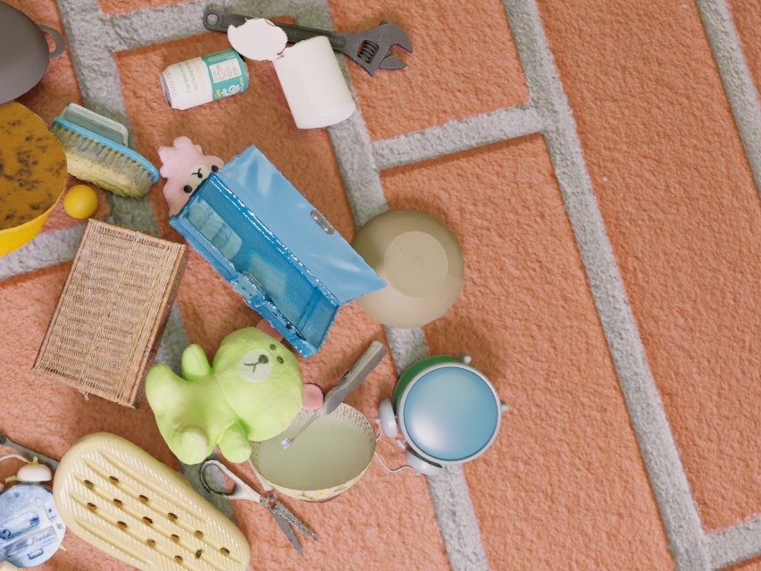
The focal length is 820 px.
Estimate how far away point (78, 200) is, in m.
0.94
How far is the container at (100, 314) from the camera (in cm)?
92.0
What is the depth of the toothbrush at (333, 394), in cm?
96.4
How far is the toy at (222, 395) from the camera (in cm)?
92.5
